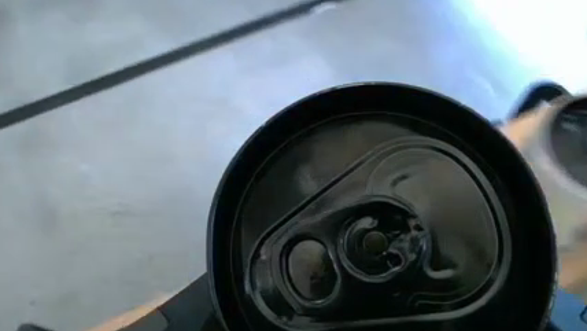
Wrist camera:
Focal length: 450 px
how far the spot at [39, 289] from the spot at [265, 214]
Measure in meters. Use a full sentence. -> A straight line from the spot at [39, 289] to the spot at [265, 214] would be 1.465m long.
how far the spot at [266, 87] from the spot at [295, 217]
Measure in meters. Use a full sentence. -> A straight line from the spot at [266, 87] to the spot at [295, 217] would be 1.638m long.
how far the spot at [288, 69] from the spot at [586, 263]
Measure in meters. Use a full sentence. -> A straight line from the spot at [288, 69] to the spot at [586, 263] would be 1.571m long.
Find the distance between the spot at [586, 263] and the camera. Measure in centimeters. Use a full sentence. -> Relative to the camera, the spot at [586, 263] sits at a depth of 23.5cm.
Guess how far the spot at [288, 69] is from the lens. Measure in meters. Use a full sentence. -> The estimated depth of the spot at [288, 69] from the camera is 1.738m.
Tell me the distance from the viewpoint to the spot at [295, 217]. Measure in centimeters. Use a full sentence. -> The range from the camera to the spot at [295, 217] is 8.2cm.
